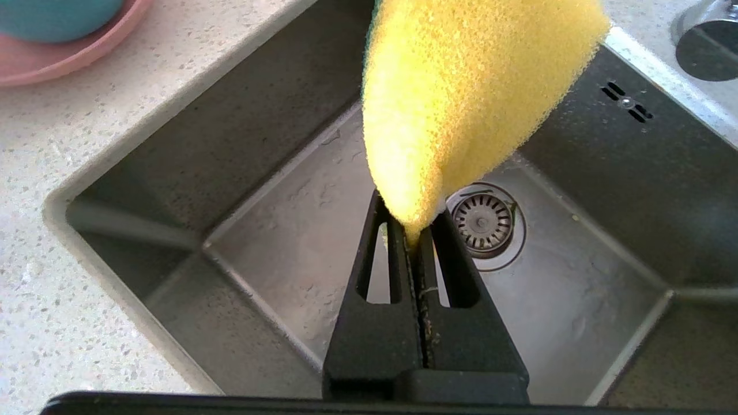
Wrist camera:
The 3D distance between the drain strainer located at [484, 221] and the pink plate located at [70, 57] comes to 45.7 cm.
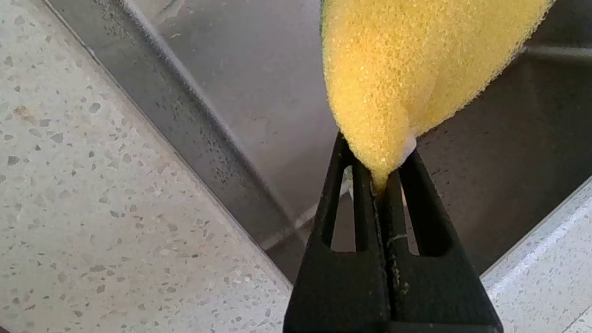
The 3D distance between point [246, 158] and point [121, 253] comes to 23.1 cm.
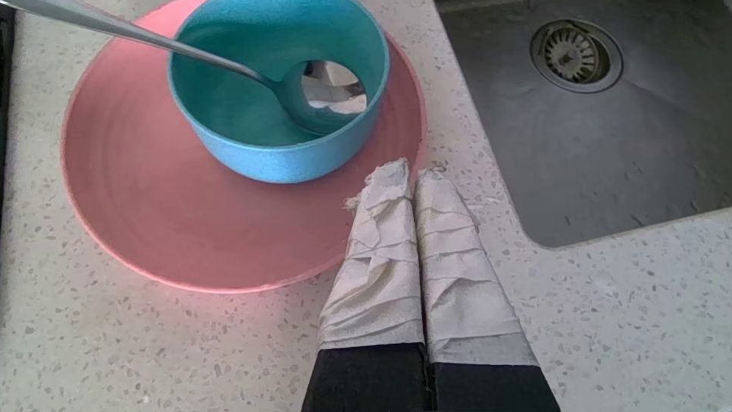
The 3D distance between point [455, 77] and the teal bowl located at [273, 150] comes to 15.2 cm.
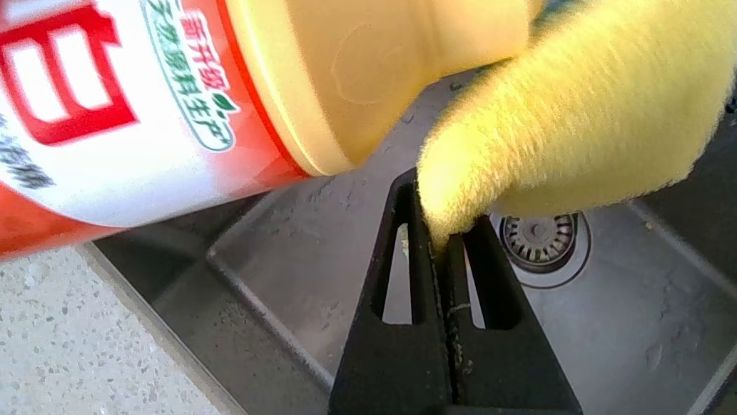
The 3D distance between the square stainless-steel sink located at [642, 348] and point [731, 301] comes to 11.9 cm.
